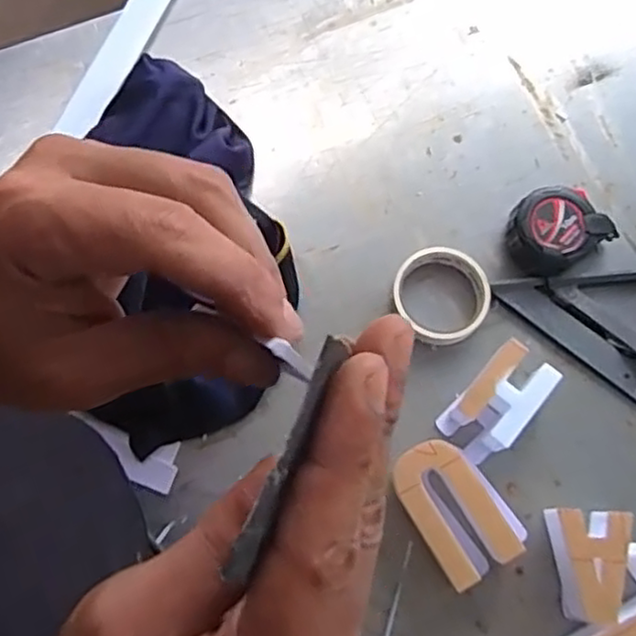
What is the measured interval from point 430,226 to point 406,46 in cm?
22.1

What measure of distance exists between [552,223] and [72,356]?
1.845 feet

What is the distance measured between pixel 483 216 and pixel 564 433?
0.22 meters

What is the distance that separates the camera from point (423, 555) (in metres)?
0.62

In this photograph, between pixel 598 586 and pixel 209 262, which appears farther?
pixel 598 586

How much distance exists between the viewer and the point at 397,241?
69.1 cm

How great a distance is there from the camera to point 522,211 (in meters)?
0.67

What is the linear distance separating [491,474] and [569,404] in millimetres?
98

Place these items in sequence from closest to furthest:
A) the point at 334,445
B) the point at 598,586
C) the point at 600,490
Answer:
1. the point at 334,445
2. the point at 598,586
3. the point at 600,490

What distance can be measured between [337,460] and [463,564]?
46.9 cm

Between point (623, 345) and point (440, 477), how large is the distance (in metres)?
0.22

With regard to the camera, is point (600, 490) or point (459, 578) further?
point (600, 490)

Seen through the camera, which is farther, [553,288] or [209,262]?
[553,288]

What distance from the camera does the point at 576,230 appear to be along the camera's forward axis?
0.66 metres

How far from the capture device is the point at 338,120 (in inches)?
29.02

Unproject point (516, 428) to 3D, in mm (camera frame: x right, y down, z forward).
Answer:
(170, 94, 607)

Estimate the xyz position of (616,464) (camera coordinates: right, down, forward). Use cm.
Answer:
(26.8, 13.0, 64.3)

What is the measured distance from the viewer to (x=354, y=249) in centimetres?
68.7

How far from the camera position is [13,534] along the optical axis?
0.34 m

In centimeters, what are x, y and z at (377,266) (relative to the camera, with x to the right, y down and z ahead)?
(5.8, -5.2, 68.1)

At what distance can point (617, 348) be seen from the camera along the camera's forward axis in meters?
0.67

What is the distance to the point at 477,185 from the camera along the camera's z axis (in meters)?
0.71

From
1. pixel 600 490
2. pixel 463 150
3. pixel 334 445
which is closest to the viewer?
pixel 334 445
